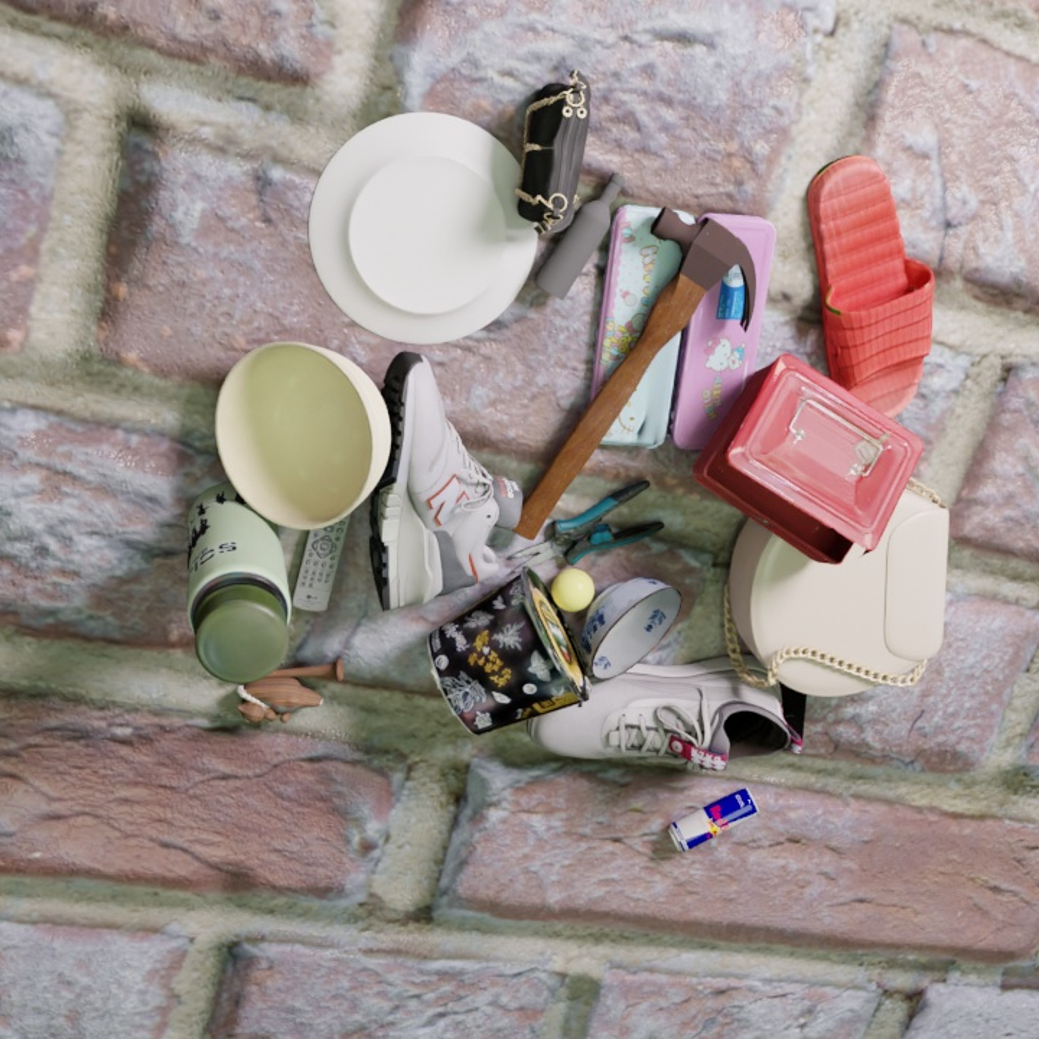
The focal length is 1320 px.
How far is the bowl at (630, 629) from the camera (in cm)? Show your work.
Edge pixels: (587, 675), (674, 588)
Physical size across the view ≈ 11.6 cm
Size in the image = √((674 − 587)² + (675 − 588)²) = 123 px
Depth = focal length × physical size / size in the image = 1320 × 11.6 / 123 = 124.5 cm
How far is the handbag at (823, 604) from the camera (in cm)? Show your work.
Edge pixels: (725, 587), (946, 587)
Physical size across the view ≈ 21.2 cm
Size in the image = 946 − 725 = 221 px
Depth = focal length × physical size / size in the image = 1320 × 21.2 / 221 = 126.6 cm
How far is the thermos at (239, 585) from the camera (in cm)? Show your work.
Edge pixels: (230, 485), (229, 683)
Physical size across the view ≈ 15.6 cm
Size in the image = √((230 − 229)² + (683 − 485)²) = 198 px
Depth = focal length × physical size / size in the image = 1320 × 15.6 / 198 = 104.0 cm
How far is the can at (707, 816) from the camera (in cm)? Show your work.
Edge pixels: (671, 840), (753, 799)
Physical size across the view ≈ 9.6 cm
Size in the image = √((753 − 671)² + (840 − 799)²) = 92 px
Depth = focal length × physical size / size in the image = 1320 × 9.6 / 92 = 137.7 cm
